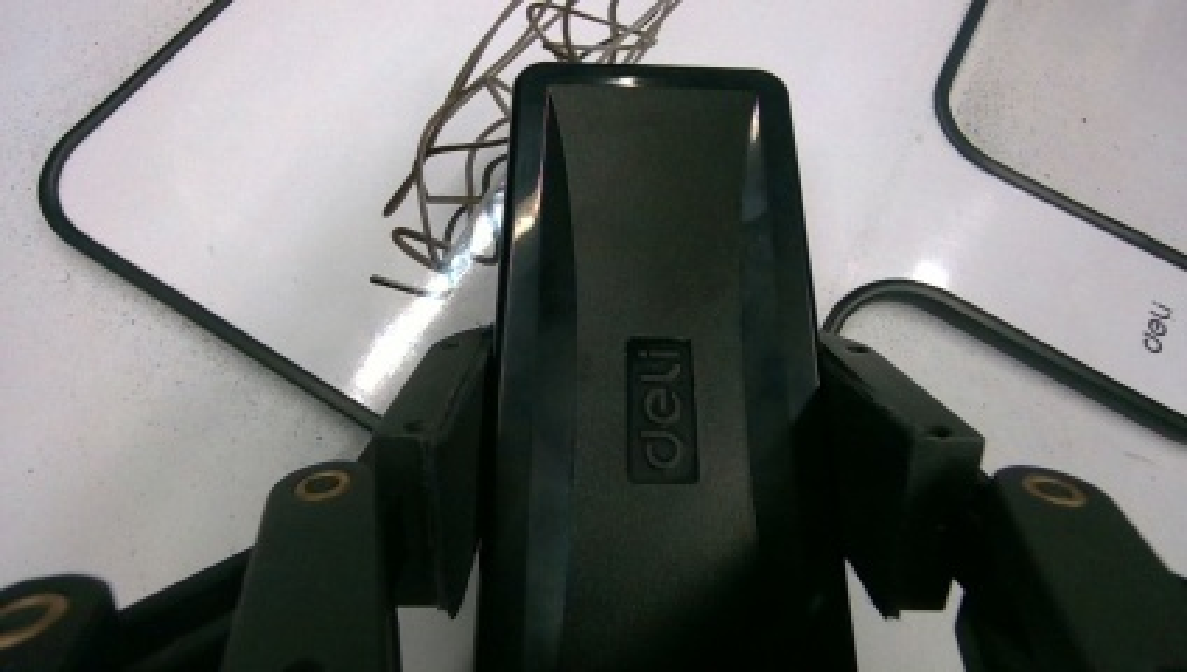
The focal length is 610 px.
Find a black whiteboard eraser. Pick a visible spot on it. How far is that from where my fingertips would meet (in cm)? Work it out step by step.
Where the fingertips would meet: at (645, 376), depth ≈ 11.4 cm
Black whiteboard eraser: at (659, 348), depth ≈ 8.1 cm
Forward = object depth - fingertip depth = 8.1 - 11.4 = -3.3 cm
Right of the fingertips ≈ -0.1 cm
Down from the fingertips ≈ -0.6 cm
Distance = sqrt(forward^2 + right^2 + down^2) = sqrt((-3.3)^2 + (-0.1)^2 + (-0.6)^2) = 3.4 cm
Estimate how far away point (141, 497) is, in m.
0.11
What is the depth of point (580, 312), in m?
0.08
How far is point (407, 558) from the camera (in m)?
0.07
